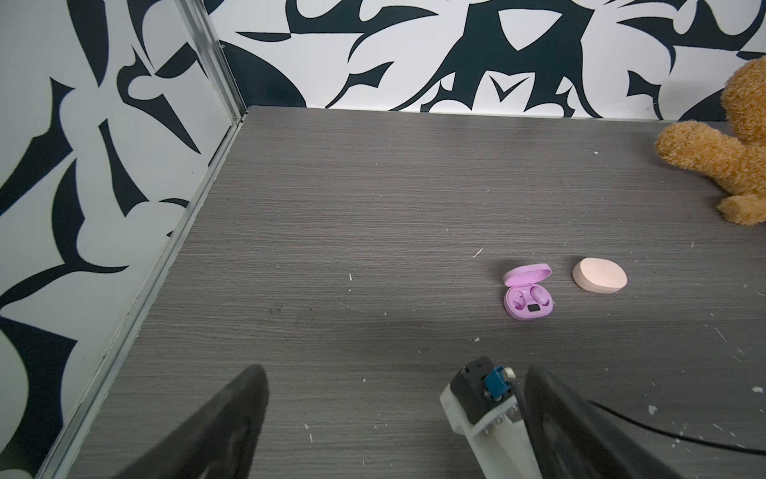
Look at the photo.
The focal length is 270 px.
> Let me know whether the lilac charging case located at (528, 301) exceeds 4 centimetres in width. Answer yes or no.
yes
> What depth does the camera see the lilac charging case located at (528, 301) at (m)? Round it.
Roughly 0.34 metres from the viewpoint.
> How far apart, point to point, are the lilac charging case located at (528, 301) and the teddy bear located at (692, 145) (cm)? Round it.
They're about 42 centimetres apart.
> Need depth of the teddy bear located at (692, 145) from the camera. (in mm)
Estimated at 459 millimetres.
